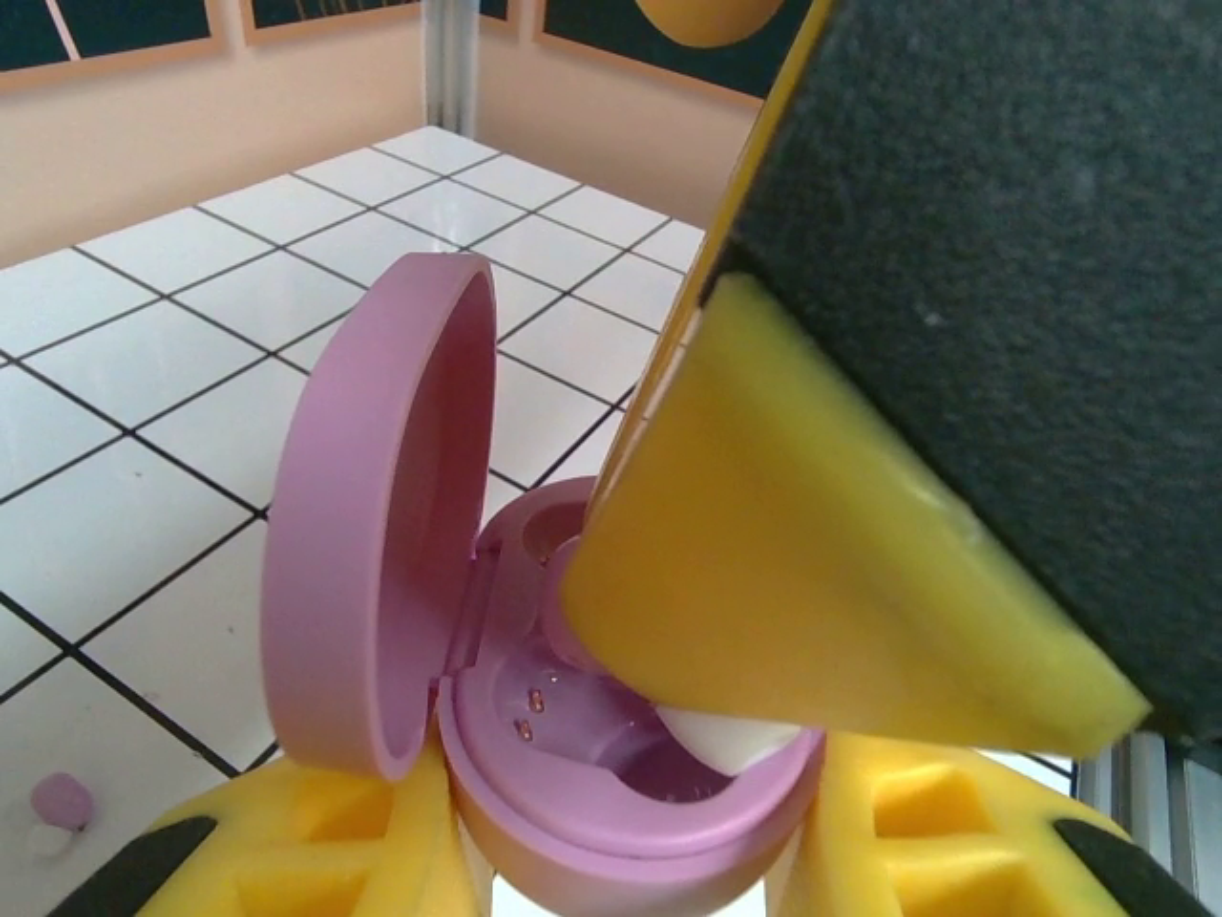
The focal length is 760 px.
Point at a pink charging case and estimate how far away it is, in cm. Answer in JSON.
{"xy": [405, 619], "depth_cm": 7.9}
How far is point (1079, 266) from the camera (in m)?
0.034
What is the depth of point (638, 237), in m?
0.684
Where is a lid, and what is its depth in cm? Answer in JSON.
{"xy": [384, 467], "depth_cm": 5.2}
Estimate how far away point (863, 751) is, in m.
0.071
